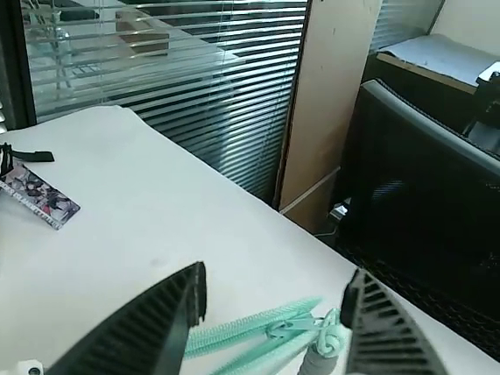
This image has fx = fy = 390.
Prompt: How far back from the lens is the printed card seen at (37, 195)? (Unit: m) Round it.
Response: Approximately 0.51 metres

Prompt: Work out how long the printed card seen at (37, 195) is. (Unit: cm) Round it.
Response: Approximately 10 centimetres

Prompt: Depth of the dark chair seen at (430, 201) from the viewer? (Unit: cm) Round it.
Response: Approximately 52 centimetres

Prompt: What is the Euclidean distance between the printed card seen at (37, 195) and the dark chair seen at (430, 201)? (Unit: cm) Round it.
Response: Approximately 51 centimetres

